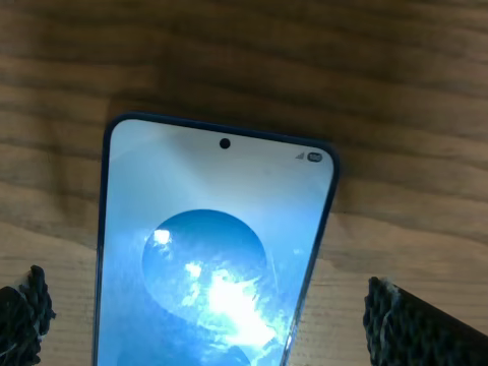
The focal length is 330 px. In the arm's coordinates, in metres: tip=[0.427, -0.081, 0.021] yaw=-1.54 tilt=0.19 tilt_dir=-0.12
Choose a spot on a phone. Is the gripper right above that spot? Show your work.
Phone: at (217, 191)
Spot straight below the gripper: (207, 265)
Gap right in the image ≈ 0.003 m
Gap up in the image ≈ 0.026 m
Image right, in the arm's axes = (cos(yaw), sin(yaw)) = (cos(-1.54), sin(-1.54)) = (0.031, -1.000)
Image up, in the arm's axes = (-sin(yaw), cos(yaw)) = (1.000, 0.031)
Move = gap right × image right + gap up × image up = 0.003 × (0.031, -1.000) + 0.026 × (1.000, 0.031) = (0.026, -0.002) m
Goal = tip + move = (0.427, -0.081) + (0.026, -0.002) = (0.453, -0.083) m
Distance to move = √(0.026² + (-0.002)²) = 0.026 m
Lined up (within 0.02 m)? 0.026 ≥ 0.02, so no
